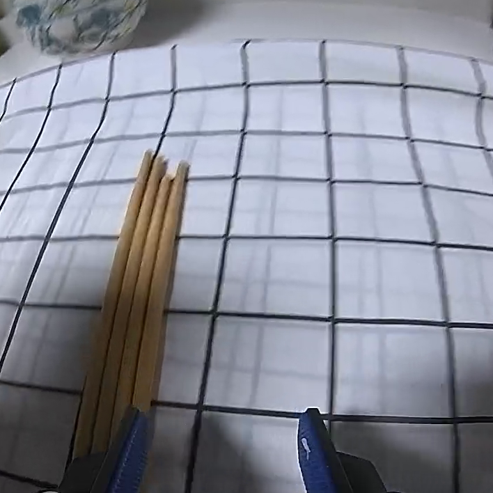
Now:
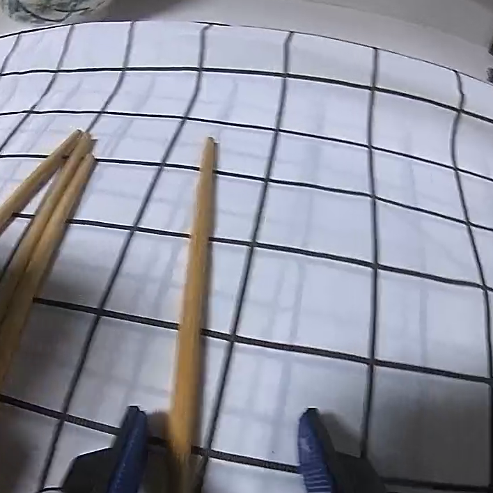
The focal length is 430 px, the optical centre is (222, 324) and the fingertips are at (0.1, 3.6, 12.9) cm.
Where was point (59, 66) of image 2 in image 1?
[108, 94]
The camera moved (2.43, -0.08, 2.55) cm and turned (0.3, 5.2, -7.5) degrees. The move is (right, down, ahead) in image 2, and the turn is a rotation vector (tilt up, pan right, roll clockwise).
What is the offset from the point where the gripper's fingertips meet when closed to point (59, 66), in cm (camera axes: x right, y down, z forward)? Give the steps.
Same point in image 1: (108, 94)
Lens distortion: too large to triangulate
Depth ≈ 22.1 cm
Right of the camera ≈ -10.3 cm
Down from the camera ≈ -16.3 cm
From the fingertips = (right, down, depth) − fingertips = (-10.3, -16.3, 22.1) − (0.1, 3.6, 12.9) = (-10.4, -19.9, 9.2) cm
Between the fingers? no
